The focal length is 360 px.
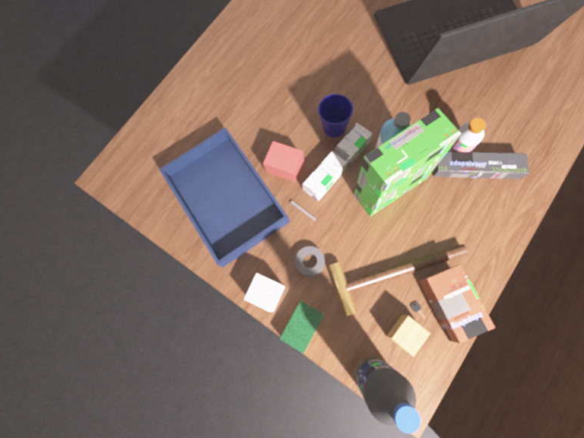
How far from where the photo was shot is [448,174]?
80.4 cm

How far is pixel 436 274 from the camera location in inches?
27.86

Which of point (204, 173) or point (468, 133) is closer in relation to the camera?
point (468, 133)

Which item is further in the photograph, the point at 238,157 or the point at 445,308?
the point at 238,157

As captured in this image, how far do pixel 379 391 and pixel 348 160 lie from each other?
1.570ft

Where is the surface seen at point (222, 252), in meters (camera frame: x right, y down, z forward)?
(-0.158, 0.075, 0.817)

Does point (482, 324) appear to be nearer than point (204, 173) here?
Yes

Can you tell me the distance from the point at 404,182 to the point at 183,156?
0.501m

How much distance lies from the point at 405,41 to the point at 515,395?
91.4 cm

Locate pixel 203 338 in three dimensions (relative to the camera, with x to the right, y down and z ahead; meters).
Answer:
(-0.396, 0.535, 1.614)

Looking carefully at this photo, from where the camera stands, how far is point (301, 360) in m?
1.557

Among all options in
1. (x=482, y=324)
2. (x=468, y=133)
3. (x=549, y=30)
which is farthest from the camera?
(x=549, y=30)

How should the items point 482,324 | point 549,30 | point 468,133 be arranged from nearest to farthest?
point 482,324, point 468,133, point 549,30

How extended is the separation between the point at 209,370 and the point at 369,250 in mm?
1119

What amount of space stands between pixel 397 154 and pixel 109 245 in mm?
1588

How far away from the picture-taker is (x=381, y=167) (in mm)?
609

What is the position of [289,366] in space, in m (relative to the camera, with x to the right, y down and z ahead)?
(-0.011, 0.635, 1.555)

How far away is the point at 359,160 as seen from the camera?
84.8cm

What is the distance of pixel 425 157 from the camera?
1.998ft

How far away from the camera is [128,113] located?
1943mm

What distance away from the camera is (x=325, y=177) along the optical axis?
0.801m

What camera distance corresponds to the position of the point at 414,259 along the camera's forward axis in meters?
0.764

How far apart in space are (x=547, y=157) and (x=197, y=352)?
4.833ft
